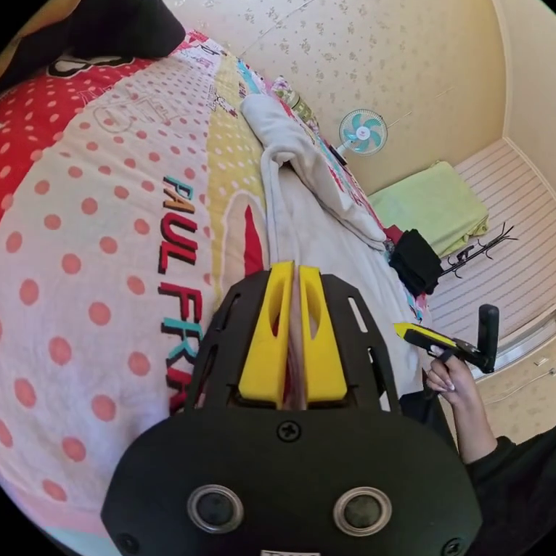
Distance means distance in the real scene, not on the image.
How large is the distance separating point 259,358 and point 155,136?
172mm

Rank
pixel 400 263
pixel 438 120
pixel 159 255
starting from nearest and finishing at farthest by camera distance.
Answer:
pixel 159 255 → pixel 400 263 → pixel 438 120

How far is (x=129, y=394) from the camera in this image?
5.4 centimetres

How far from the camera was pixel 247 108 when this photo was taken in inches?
11.19

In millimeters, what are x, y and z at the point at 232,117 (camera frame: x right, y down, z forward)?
(-75, -243, 254)

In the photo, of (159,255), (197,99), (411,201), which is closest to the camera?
(159,255)

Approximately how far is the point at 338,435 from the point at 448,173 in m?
3.148

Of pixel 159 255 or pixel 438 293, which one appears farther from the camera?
pixel 438 293

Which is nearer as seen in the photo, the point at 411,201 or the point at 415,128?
the point at 415,128

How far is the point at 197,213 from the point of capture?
4.83 inches

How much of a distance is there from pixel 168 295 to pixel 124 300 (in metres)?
0.020

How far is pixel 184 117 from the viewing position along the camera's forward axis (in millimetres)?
162

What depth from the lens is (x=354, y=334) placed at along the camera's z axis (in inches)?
3.14

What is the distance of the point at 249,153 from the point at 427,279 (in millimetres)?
936

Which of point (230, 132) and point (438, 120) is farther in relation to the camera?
point (438, 120)

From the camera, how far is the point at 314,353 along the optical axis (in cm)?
7.5

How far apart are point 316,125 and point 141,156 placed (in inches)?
61.48

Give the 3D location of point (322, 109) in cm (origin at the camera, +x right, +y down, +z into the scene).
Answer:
(33.5, -137.6, 131.1)

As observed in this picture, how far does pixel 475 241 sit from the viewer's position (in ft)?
5.707

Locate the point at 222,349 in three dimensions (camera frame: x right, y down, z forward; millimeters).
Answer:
(-22, 28, 77)

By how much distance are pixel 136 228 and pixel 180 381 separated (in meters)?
0.072

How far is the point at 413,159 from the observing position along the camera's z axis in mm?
1903

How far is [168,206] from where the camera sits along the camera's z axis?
0.107m
